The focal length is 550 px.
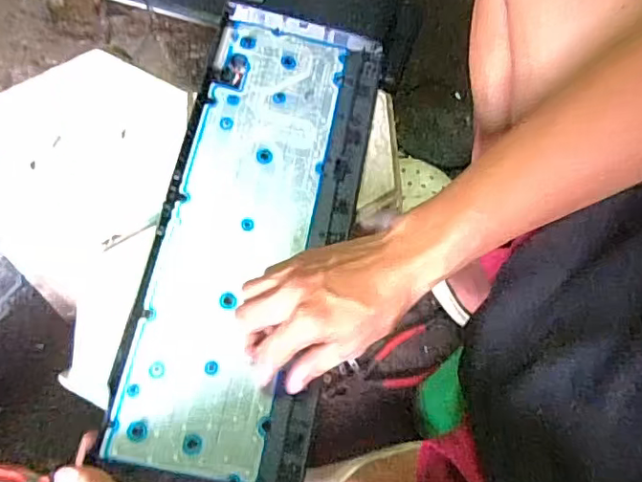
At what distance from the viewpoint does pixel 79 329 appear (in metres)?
0.468

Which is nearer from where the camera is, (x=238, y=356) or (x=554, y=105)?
(x=554, y=105)

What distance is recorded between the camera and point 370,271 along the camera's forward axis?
39.1cm

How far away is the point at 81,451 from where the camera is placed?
1.345 feet

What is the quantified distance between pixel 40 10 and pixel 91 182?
1.654 feet

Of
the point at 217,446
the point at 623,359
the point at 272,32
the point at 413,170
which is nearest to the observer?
the point at 623,359

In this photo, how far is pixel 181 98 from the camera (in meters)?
0.528

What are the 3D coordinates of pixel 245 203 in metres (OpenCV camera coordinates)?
(-0.069, -0.034, 0.498)

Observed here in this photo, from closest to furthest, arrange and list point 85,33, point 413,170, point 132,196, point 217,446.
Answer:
point 217,446 → point 132,196 → point 413,170 → point 85,33

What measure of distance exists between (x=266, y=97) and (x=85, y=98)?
17.5cm

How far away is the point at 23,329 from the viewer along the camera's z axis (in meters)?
0.693

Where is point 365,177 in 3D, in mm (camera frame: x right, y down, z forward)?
(42, -61, 527)

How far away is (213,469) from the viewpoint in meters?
0.419

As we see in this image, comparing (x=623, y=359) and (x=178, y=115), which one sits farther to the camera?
(x=178, y=115)

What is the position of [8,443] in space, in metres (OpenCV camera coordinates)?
(-0.389, 0.252, 0.659)

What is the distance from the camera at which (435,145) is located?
2.700 feet

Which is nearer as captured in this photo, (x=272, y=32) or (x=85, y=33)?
(x=272, y=32)

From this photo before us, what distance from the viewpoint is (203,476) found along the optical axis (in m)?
0.416

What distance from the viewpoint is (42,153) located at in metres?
0.508

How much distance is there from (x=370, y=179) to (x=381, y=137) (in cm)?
4.9

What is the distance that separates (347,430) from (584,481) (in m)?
0.364

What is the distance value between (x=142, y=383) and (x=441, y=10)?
2.418ft

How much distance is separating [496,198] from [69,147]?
387 mm
